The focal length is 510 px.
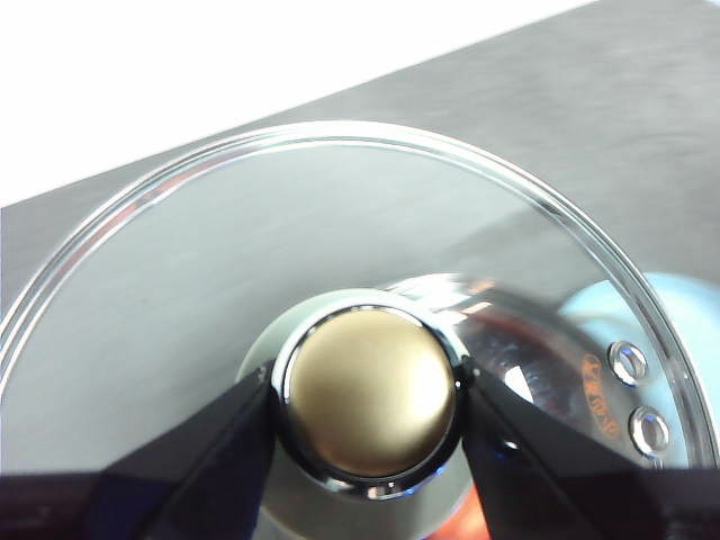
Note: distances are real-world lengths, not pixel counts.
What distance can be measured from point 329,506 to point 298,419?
0.030 m

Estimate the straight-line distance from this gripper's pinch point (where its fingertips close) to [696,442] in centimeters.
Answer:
11.5

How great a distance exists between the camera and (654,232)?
571 mm

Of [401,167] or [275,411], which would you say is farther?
[401,167]

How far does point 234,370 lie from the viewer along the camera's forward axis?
498mm

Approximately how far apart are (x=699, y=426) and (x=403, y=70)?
753 millimetres

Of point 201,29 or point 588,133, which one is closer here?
point 201,29

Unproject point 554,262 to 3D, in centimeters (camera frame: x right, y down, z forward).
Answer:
(20.0, -0.9, 55.4)

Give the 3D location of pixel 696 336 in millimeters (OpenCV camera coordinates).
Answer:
(307, 62, 481)

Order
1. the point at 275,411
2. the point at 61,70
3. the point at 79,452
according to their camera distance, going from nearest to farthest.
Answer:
the point at 275,411 < the point at 79,452 < the point at 61,70

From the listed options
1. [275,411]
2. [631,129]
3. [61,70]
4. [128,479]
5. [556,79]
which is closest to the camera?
[128,479]

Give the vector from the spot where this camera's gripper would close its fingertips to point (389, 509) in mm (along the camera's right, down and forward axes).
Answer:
(4, 28, 1)

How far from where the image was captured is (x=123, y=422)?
471 mm

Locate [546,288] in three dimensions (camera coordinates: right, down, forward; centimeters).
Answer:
(18.5, 1.8, 53.2)

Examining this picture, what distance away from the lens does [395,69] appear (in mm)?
802

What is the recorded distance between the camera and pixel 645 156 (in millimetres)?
649

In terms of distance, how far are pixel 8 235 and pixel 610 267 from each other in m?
0.700

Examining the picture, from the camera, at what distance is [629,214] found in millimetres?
591

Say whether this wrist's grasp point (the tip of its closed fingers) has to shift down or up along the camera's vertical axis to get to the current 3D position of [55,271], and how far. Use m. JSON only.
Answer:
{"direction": "up", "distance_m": 0.029}

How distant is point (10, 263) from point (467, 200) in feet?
1.816

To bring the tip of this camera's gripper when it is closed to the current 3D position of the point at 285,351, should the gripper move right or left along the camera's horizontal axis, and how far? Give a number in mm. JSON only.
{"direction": "left", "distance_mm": 20}

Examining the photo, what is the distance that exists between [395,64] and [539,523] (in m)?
0.798

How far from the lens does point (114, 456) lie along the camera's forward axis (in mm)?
453

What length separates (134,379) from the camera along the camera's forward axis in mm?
499

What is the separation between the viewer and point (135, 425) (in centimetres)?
46.9

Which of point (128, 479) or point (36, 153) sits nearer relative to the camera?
point (128, 479)

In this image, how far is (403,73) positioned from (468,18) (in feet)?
0.421
